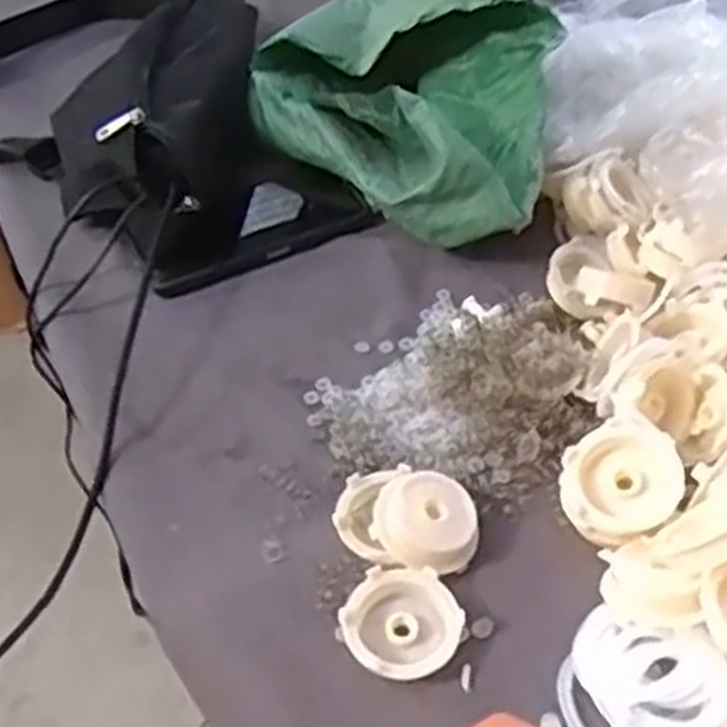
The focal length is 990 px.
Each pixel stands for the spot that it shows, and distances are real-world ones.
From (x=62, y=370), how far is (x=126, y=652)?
2.235 feet

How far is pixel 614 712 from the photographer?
0.436 metres

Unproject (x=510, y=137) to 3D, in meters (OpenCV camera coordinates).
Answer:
(0.099, -0.153, 0.668)

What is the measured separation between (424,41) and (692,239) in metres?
0.234

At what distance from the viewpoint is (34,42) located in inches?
36.51

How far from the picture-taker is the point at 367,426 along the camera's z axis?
571mm

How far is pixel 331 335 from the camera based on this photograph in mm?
637

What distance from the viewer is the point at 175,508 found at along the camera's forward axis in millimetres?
553

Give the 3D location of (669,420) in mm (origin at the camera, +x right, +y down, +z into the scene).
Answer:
(166, 31, 547)

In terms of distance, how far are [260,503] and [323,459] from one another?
4.9cm

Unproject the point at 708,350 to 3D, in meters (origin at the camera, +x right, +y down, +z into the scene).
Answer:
(0.192, -0.007, 0.559)

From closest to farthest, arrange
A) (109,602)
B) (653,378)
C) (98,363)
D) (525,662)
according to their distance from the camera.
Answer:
(525,662) < (653,378) < (98,363) < (109,602)

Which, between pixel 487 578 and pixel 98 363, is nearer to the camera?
pixel 487 578

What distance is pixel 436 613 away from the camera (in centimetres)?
47.9

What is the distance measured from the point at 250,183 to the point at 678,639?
0.460 meters

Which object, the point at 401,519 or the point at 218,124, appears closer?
the point at 401,519

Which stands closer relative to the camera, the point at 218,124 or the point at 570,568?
the point at 570,568

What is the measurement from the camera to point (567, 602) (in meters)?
0.485

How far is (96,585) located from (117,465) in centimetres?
76.4

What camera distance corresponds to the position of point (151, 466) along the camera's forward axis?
0.572 meters

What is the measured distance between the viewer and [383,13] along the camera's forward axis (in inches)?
29.26

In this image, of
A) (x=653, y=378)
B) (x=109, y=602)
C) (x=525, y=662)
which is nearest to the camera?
(x=525, y=662)

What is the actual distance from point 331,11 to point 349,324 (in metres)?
0.277
